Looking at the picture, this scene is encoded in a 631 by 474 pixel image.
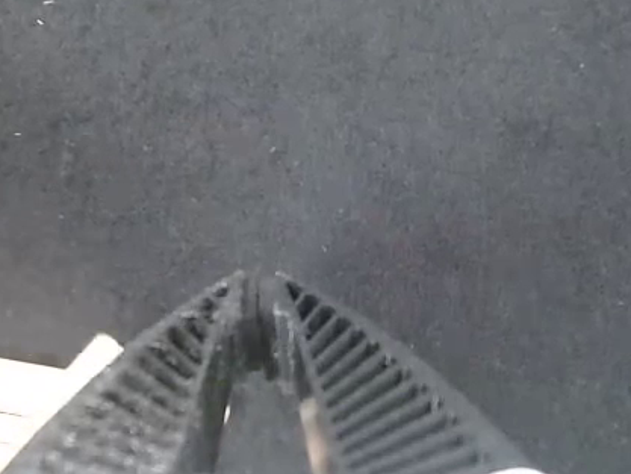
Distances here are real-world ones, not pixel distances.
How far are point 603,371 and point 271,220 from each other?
8.5cm

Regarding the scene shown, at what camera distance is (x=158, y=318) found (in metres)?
0.162

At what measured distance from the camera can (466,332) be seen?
163 mm

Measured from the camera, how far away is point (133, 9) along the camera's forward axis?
0.173 meters

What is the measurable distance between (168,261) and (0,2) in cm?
8.0

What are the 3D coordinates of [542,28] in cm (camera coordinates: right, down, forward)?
(5.8, -5.3, 17.3)

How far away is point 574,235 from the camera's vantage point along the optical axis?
0.544ft

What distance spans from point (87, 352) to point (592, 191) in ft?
0.413

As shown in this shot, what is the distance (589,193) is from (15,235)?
139mm

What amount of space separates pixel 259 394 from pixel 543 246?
7.6cm

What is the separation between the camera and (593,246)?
0.543 feet

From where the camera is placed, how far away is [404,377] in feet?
0.341

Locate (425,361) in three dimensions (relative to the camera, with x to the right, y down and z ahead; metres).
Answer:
(0.026, 0.029, 0.162)

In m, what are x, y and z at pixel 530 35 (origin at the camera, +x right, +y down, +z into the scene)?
(0.055, -0.051, 0.172)

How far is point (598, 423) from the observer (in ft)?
0.525

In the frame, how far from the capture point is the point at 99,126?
6.65 inches

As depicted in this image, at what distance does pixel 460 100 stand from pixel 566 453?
8.6 cm

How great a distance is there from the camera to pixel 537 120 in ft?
0.556
